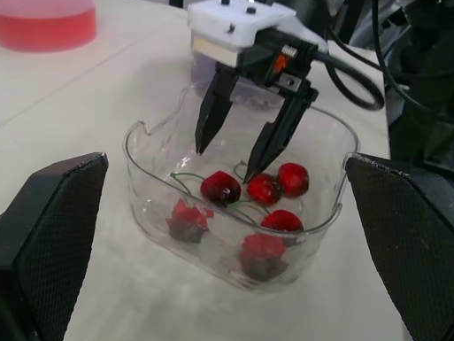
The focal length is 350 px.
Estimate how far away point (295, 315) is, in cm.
22.6
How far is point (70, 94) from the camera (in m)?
0.424
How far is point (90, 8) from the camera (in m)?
0.544
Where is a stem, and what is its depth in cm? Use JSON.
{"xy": [173, 175], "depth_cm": 31.2}
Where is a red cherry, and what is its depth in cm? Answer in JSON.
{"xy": [293, 175], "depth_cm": 30.5}
